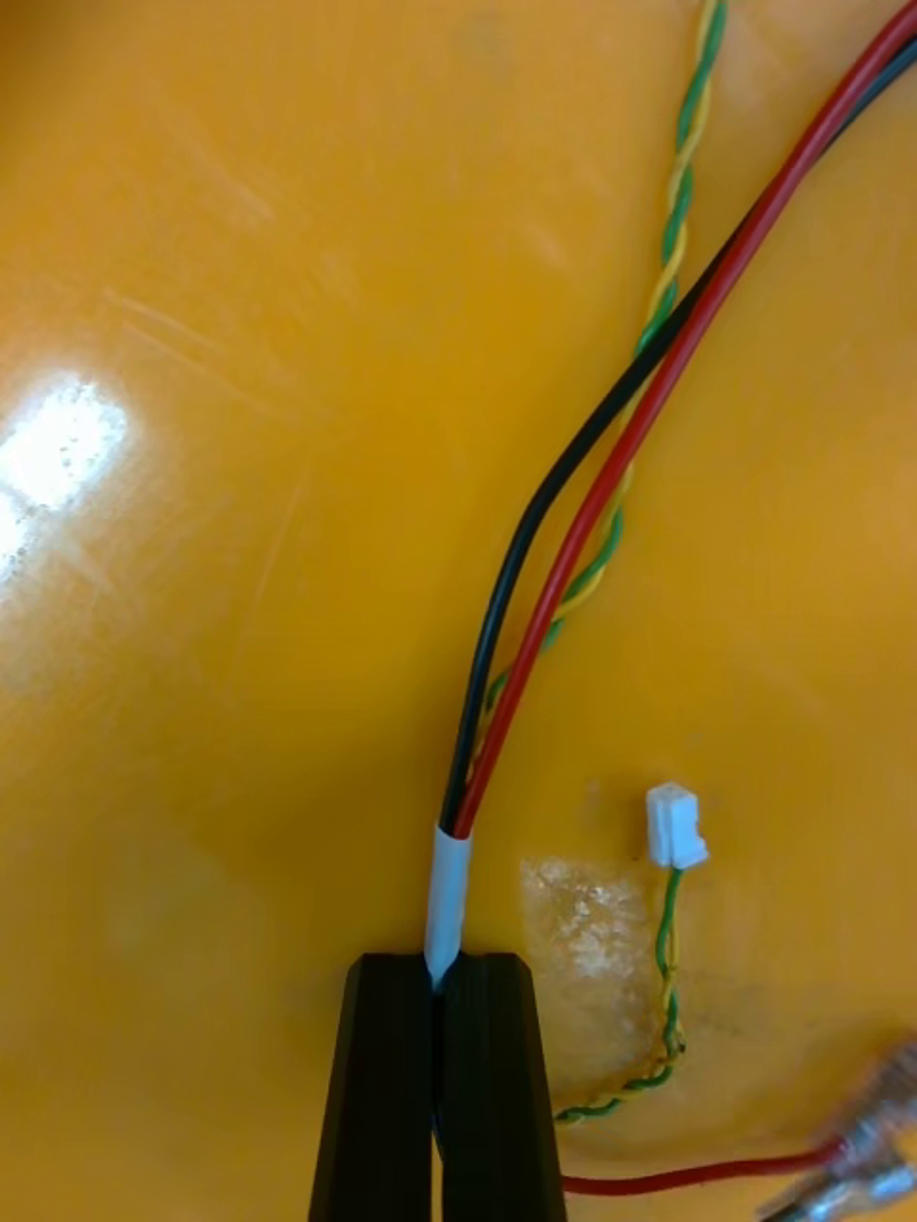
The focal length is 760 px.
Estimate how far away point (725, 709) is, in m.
0.085
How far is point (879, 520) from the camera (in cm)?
7.7
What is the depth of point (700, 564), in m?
0.079
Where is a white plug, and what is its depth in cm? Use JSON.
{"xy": [671, 823], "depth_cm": 8.6}
